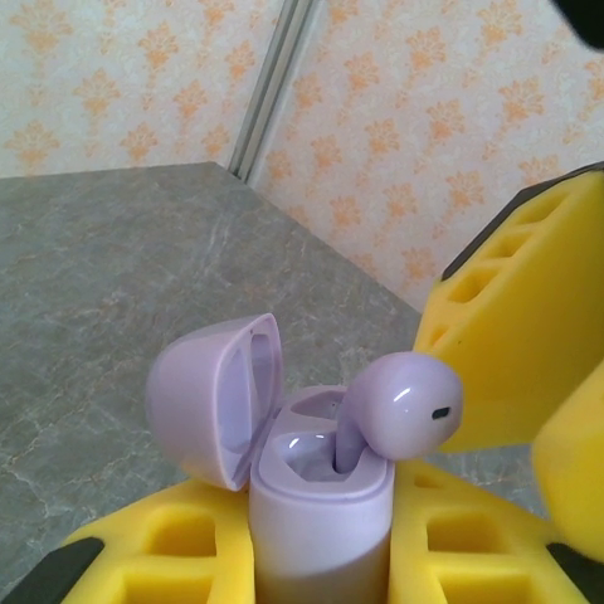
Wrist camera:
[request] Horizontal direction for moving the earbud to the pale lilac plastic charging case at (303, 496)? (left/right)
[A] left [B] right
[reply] A
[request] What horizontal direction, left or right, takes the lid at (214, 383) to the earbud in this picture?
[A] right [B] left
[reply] A
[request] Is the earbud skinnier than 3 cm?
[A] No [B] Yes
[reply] B
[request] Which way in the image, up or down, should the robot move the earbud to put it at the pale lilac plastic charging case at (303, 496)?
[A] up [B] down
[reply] B
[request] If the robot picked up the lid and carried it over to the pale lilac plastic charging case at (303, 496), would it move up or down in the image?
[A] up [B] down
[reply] B
